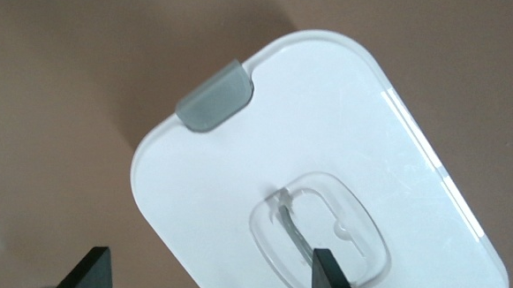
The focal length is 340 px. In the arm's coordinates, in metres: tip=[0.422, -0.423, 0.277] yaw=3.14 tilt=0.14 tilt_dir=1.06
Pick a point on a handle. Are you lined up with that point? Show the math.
Handle: pixel (291, 229)
Where the gripper would land: (231, 179)
Offset right in the image ≈ 0.052 m
Offset up in the image ≈ -0.047 m
Image right, in the arm's axes = (cos(yaw), sin(yaw)) = (cos(3.14), sin(3.14)) = (-1.000, 0.002)
Image up, in the arm's axes = (-sin(yaw), cos(yaw)) = (-0.002, -1.000)
Move = offset right * image right + offset up * image up = 0.052 * (-1.000, 0.002) + (-0.047) * (-0.002, -1.000) = (-0.052, 0.047) m
Goal = tip + move = (0.422, -0.423) + (-0.052, 0.047) = (0.370, -0.376) m
Length of the move = sqrt((-0.052)^2 + 0.047^2) = 0.070 m
Lined up (within 0.02 m)? 0.070 >= 0.02, so no
